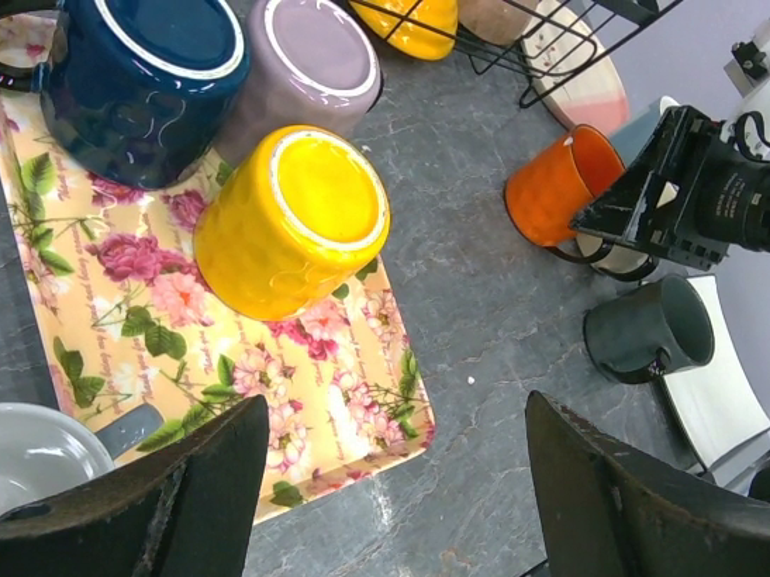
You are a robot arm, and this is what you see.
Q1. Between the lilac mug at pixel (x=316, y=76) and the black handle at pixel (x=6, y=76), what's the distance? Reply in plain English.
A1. I get 15.4cm.

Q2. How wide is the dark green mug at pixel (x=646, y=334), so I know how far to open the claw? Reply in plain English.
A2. Around 11.8cm, I'd say.

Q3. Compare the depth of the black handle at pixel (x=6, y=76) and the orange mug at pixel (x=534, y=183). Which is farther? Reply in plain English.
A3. Probably the orange mug.

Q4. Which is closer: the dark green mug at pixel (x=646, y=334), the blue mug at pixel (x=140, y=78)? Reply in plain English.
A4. The nearer one is the blue mug.

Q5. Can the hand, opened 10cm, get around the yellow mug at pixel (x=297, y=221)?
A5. Yes

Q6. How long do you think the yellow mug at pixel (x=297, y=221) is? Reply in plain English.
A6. My estimate is 11.3cm.

